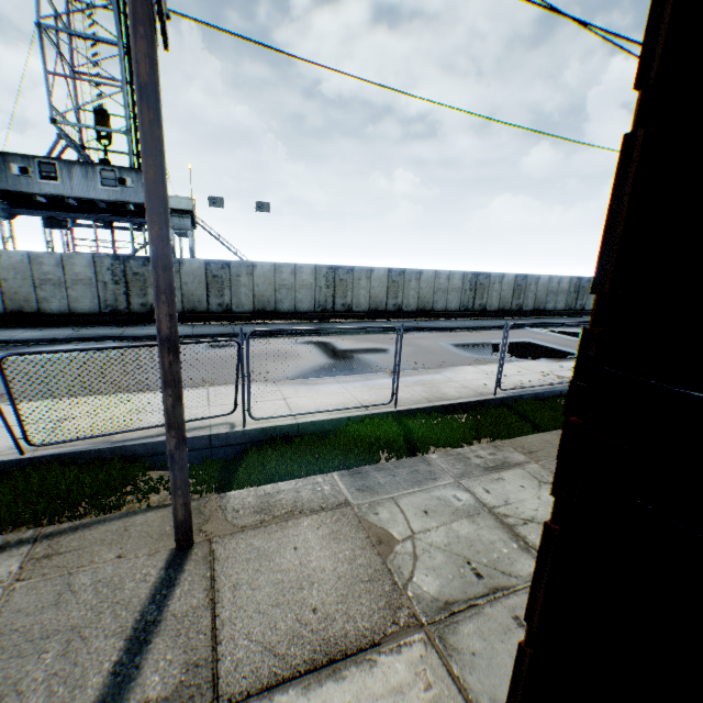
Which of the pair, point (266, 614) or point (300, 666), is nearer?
point (300, 666)

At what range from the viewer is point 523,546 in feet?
15.6

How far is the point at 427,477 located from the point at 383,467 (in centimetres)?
80

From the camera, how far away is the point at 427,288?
79.7 feet

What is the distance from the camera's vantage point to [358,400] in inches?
375

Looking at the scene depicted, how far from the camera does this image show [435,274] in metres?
24.2

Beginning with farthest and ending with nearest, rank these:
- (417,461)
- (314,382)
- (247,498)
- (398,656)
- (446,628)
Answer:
(314,382) > (417,461) > (247,498) > (446,628) > (398,656)

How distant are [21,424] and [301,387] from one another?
6006 millimetres

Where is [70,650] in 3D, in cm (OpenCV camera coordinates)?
(-260, 277, 325)

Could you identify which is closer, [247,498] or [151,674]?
[151,674]

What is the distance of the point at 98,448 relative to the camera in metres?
6.60

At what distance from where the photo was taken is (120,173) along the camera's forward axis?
758 inches

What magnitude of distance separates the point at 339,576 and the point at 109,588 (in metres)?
2.55

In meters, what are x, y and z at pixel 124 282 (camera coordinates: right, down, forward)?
(-11.33, -3.43, 17.56)

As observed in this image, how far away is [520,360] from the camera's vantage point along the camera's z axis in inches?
606

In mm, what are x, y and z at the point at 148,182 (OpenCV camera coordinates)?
(-1948, -1621, 3379)

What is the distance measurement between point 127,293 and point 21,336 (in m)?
4.59

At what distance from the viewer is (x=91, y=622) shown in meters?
3.51

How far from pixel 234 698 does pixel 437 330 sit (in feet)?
66.5

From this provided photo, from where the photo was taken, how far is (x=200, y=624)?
3.54m

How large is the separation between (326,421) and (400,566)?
4263mm

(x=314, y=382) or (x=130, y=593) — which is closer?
(x=130, y=593)

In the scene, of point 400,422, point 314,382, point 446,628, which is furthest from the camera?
point 314,382
